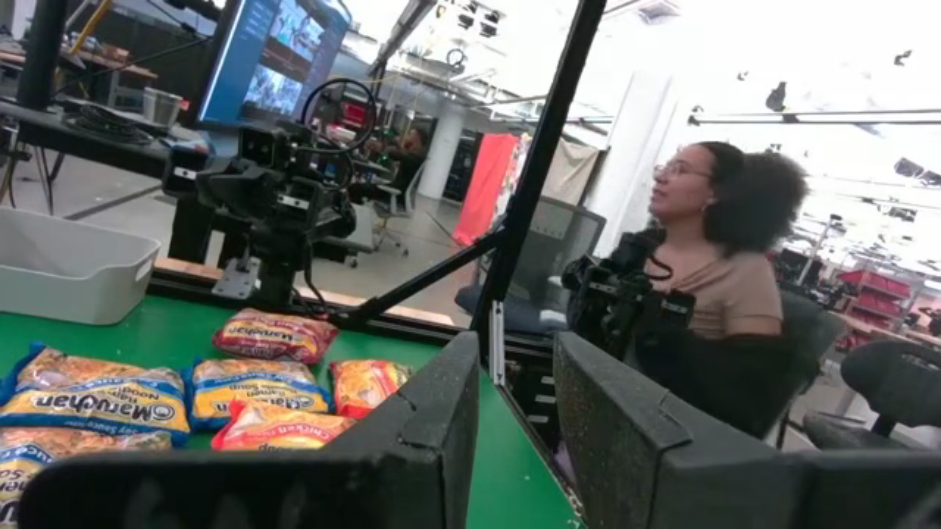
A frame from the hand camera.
To grasp the red-and-yellow packet @ 266,426, the jaws have to slide left.
The gripper's remaining advance to be level with the red-and-yellow packet @ 266,426 is 24.9 cm.
